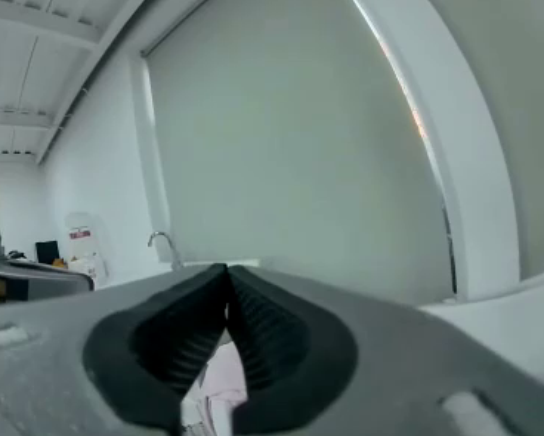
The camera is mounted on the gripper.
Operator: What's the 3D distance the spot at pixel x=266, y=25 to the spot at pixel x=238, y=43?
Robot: ~8.2 in.
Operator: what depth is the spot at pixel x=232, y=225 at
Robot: ~52.5 in.
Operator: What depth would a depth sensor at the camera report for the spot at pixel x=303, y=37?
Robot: ~36.3 in.
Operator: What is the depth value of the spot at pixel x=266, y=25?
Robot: ~38.3 in.
